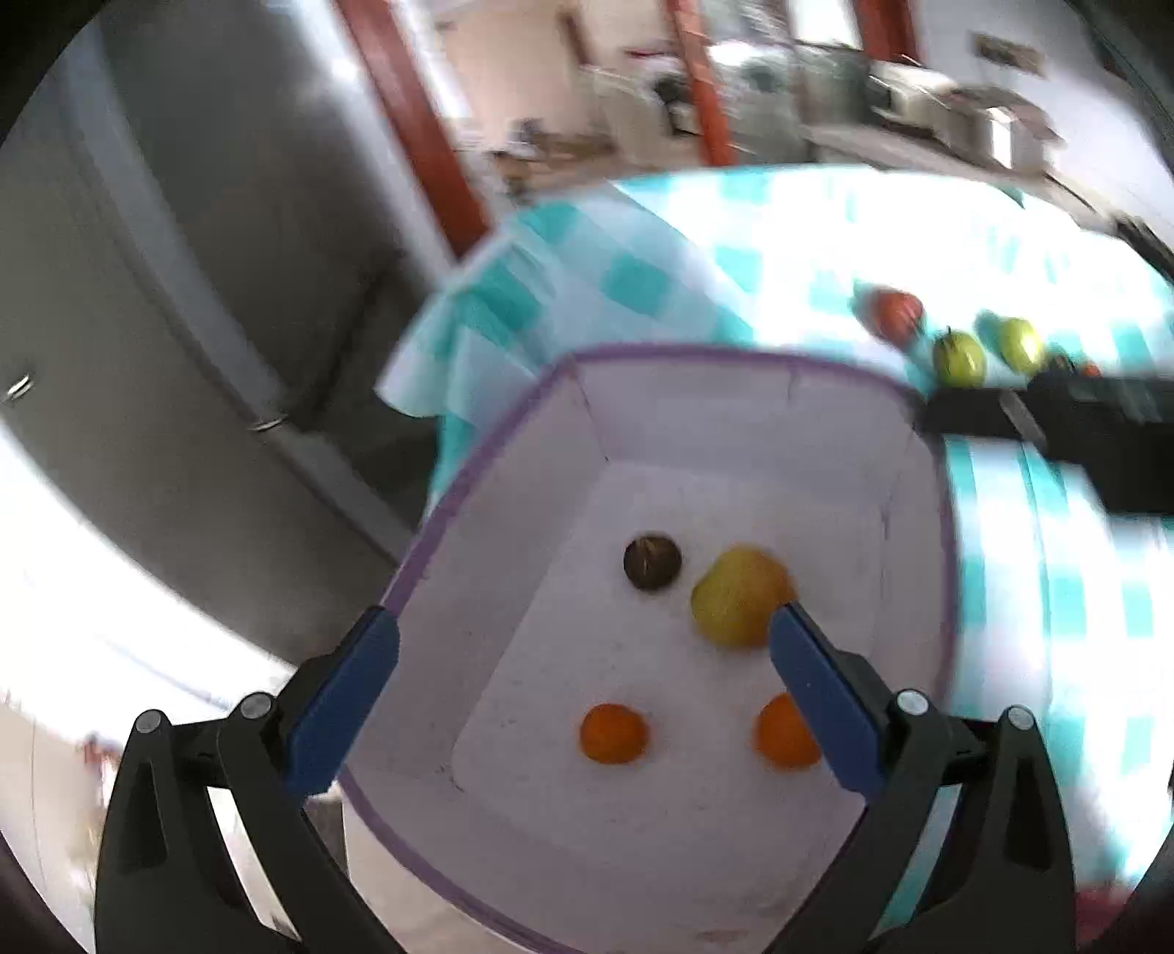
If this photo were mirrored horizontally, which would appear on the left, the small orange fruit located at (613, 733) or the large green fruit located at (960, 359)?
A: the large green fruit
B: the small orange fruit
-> A: the large green fruit
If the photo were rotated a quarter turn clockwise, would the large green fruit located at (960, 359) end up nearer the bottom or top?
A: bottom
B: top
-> A: bottom
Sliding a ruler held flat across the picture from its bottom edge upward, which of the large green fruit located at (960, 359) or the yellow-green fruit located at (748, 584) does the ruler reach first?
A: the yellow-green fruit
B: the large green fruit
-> A: the yellow-green fruit
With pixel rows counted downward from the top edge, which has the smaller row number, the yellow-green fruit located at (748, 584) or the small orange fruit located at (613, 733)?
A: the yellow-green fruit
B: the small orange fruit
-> A: the yellow-green fruit
